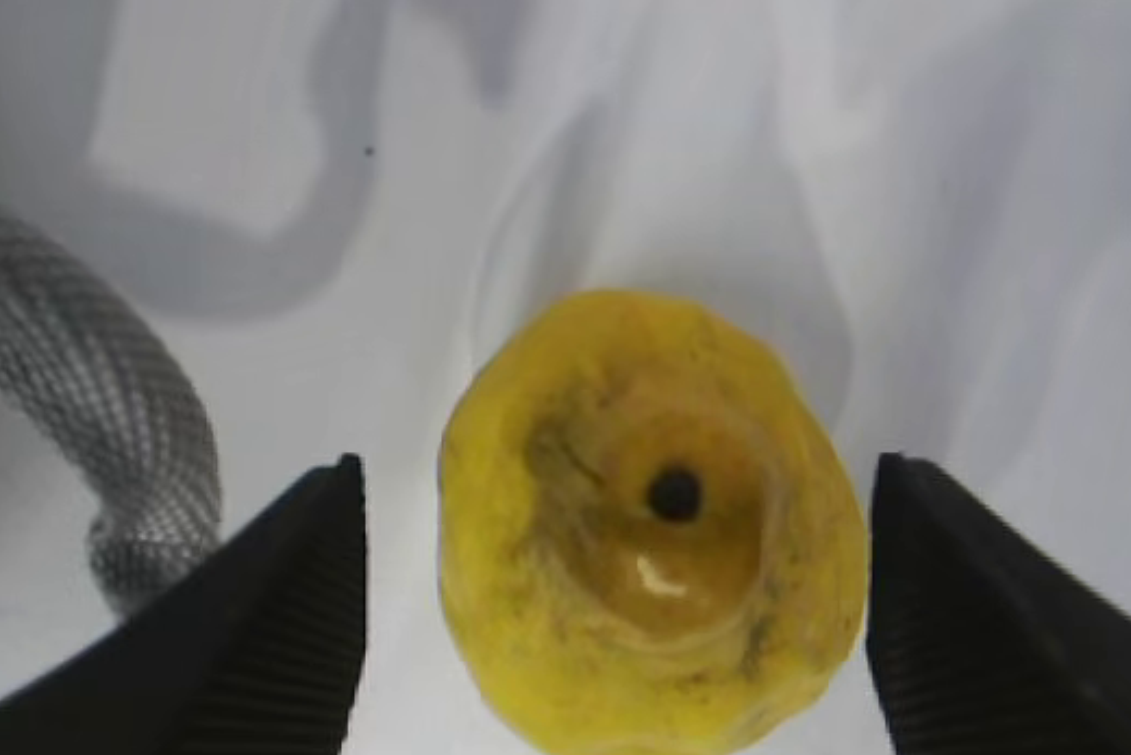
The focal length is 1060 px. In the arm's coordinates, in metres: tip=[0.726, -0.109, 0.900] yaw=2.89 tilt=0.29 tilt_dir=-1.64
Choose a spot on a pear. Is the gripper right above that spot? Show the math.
Pear: at (653, 523)
Where the gripper would land: (617, 502)
Error right in the picture ≈ 0.005 m
Error up in the picture ≈ -0.003 m
Picture right, in the arm's axes = (cos(yaw), sin(yaw)) = (cos(2.89), sin(2.89)) = (-0.969, 0.249)
Picture up, in the arm's axes = (-sin(yaw), cos(yaw)) = (-0.249, -0.969)
Move = error right × picture right + error up × picture up = 0.005 × (-0.969, 0.249) + (-0.003) × (-0.249, -0.969) = (-0.004, 0.004) m
New position = tip + move = (0.726, -0.109) + (-0.004, 0.004) = (0.722, -0.105) m
Distance to move = √((-0.004)² + 0.004²) = 0.006 m
Lined up (within 0.02 m)? 0.006 < 0.02, so yes
